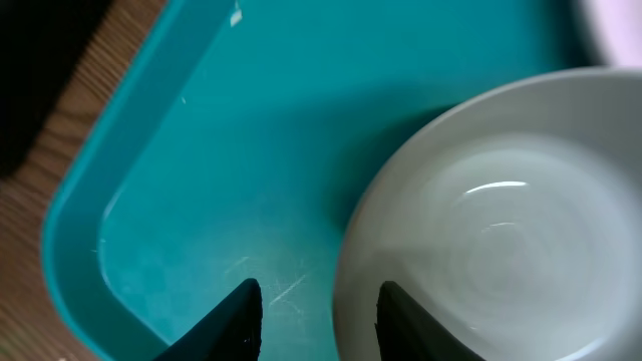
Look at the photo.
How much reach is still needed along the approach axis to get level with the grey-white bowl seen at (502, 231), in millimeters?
30 mm
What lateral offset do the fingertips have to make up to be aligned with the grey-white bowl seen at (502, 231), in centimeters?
Right by 6.8 cm
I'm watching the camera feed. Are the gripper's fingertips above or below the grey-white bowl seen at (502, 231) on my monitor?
Below
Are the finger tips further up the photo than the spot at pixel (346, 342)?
Yes
